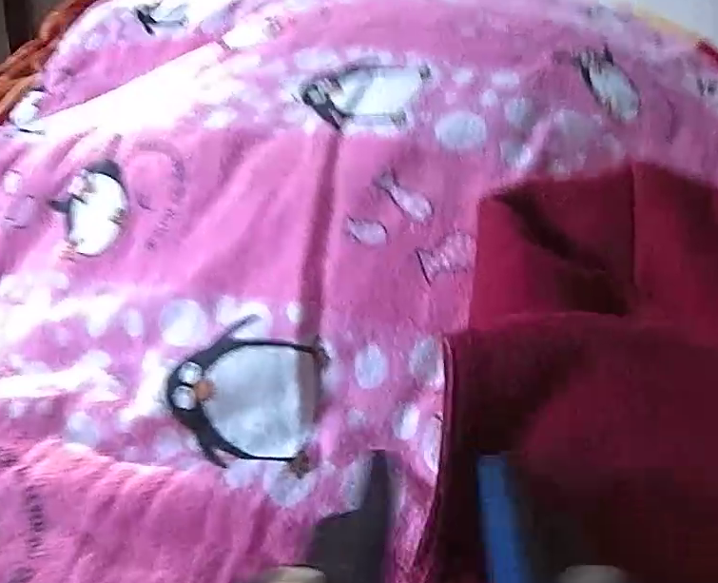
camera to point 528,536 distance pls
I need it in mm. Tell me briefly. I'd say 83mm.
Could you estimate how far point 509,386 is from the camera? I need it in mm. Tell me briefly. The depth is 137mm.
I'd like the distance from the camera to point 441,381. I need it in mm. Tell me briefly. Estimated at 172mm.
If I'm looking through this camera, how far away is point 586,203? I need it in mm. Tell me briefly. Looks like 170mm.
